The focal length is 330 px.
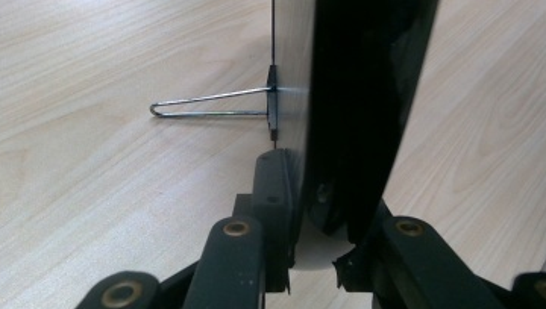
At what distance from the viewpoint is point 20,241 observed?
0.156 m

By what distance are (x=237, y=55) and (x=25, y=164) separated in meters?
0.142

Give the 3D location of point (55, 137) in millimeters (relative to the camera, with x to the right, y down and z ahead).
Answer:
(-120, -10, 180)

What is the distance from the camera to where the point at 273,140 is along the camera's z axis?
20.2 cm

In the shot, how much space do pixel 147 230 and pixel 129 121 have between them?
6.6cm

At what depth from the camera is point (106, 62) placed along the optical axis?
0.207 meters

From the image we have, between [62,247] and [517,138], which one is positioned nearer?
[62,247]

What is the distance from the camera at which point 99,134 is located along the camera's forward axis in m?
0.186

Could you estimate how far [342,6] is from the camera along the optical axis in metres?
0.043

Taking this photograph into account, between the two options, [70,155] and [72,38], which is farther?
[72,38]

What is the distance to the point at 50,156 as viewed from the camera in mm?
175

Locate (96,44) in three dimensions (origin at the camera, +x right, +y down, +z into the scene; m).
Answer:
(-0.113, -0.071, 0.211)

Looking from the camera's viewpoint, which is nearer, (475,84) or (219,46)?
(219,46)

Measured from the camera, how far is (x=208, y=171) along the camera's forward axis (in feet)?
0.625

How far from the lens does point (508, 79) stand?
0.935 feet

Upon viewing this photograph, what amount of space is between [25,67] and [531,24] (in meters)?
0.436
